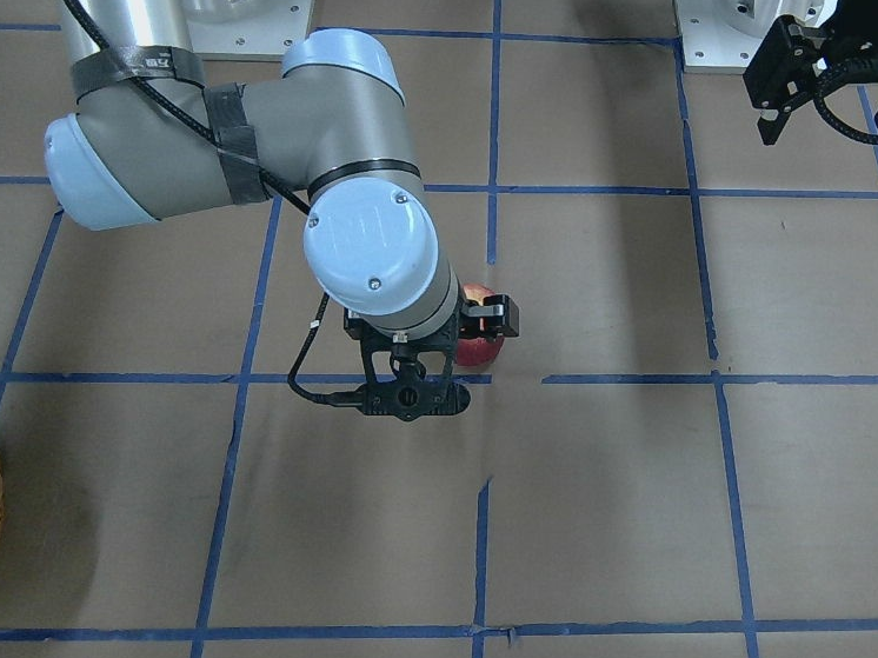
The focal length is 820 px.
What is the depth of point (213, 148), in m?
0.513
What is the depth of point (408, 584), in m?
0.748
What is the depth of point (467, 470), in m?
0.804
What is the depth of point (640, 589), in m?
0.761
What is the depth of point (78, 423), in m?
0.809
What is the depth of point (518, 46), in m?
1.088
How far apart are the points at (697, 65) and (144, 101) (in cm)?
73.5
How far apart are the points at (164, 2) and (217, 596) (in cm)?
51.6
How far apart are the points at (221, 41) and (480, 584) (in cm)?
74.0
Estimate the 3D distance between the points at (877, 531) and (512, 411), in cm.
37.5
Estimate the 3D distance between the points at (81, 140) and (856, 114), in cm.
87.8
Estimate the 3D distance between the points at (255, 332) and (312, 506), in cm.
19.8
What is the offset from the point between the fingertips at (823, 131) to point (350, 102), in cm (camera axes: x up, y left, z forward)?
0.7, 32.8, -7.2
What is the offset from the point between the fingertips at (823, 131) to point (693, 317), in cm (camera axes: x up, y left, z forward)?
-15.8, 4.4, 30.1
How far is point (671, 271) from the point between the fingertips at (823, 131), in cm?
35.4
